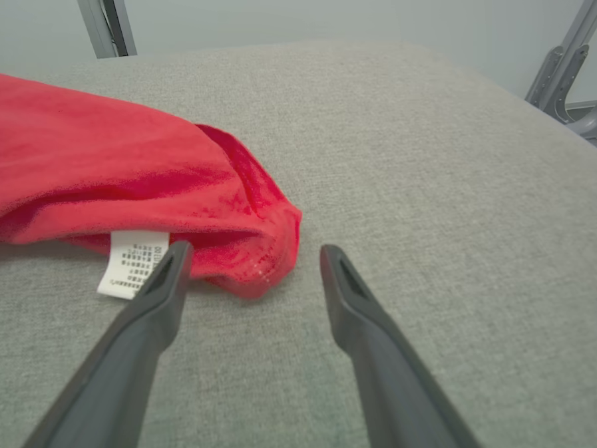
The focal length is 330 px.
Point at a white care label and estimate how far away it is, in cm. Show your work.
Pixel: (131, 263)
Endpoints: (125, 299), (142, 231)
Size in the image = sqrt((142 - 125)^2 + (299 - 231)^2) = 70 px
Physical size: about 2.8 cm
Depth = focal length * physical size / size in the image = 330 * 2.8 / 70 = 13.2 cm
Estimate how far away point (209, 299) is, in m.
0.134
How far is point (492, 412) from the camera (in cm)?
10.9
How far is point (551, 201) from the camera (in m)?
0.174
